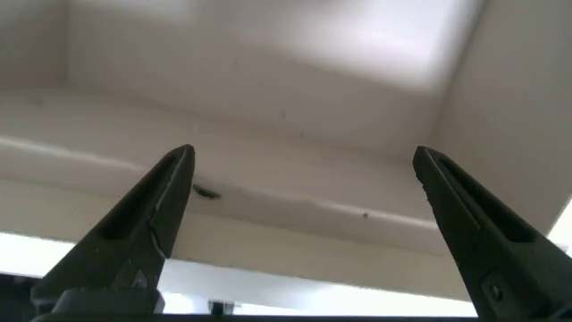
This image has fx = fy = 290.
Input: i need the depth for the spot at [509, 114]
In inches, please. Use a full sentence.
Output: From the look of it, the spot at [509, 114] is 7.6 inches from the camera.
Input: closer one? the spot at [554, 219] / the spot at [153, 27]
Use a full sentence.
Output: Of the two, the spot at [554, 219] and the spot at [153, 27], the one nearest the camera is the spot at [554, 219].
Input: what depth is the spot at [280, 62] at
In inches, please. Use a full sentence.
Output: Relative to the camera, the spot at [280, 62] sits at a depth of 10.2 inches.
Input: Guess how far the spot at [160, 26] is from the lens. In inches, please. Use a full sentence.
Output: Along the camera's viewing axis, the spot at [160, 26] is 9.5 inches out.
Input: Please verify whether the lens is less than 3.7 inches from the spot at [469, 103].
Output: No
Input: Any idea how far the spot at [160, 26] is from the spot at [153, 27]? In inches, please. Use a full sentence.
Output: The spot at [153, 27] lies at a distance from the spot at [160, 26] of about 0.2 inches.
